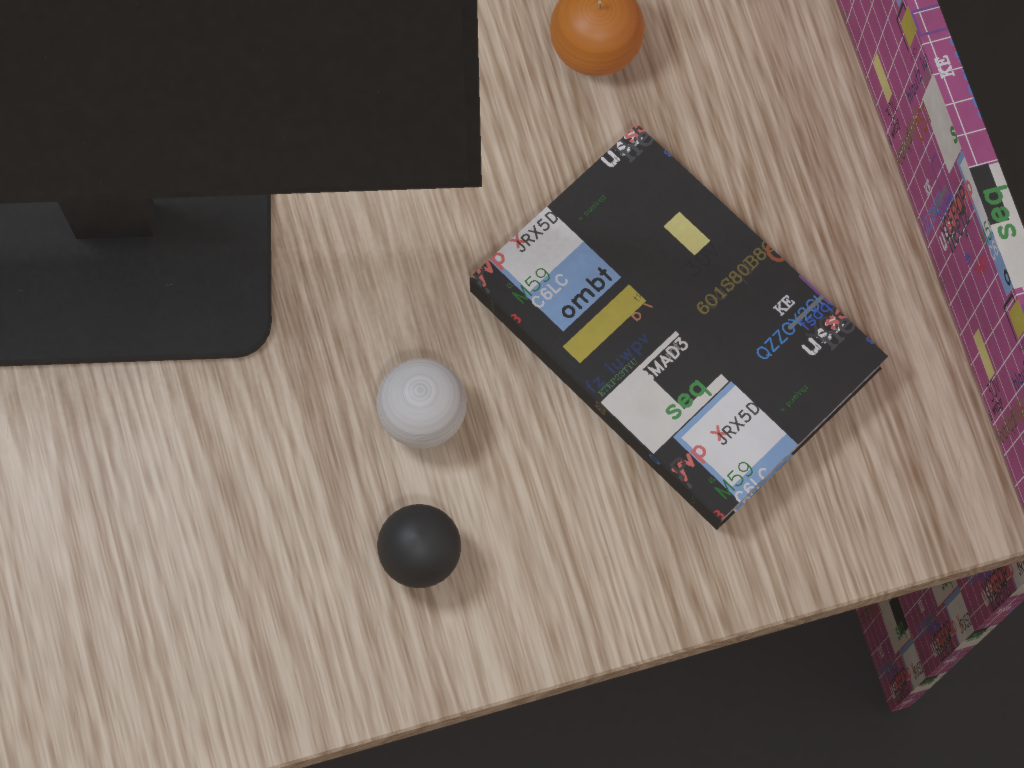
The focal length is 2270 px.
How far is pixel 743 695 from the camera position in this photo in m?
2.182

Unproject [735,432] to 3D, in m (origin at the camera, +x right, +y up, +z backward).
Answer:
(0.153, -0.033, -1.553)

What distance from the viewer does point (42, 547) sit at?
5.110ft

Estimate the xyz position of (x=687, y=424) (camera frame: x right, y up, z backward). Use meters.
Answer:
(0.120, -0.028, -1.555)

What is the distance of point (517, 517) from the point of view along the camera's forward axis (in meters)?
1.565

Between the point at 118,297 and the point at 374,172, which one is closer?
the point at 374,172

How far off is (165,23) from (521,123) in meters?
0.429

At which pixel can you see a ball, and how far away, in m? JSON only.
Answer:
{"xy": [419, 546], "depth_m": 1.501}

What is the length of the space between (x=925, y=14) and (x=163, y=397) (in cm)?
58.4

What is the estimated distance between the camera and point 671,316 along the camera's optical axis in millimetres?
1578

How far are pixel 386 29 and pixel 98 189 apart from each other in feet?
0.985

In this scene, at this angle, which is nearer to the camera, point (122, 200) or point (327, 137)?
point (327, 137)

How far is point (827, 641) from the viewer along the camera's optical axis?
2.198m

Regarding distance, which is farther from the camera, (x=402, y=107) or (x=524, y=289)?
(x=524, y=289)

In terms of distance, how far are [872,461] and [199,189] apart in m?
0.498

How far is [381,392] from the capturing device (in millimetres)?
1543

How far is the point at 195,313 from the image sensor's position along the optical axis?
1.597 meters

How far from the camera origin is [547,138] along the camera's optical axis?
1.648m
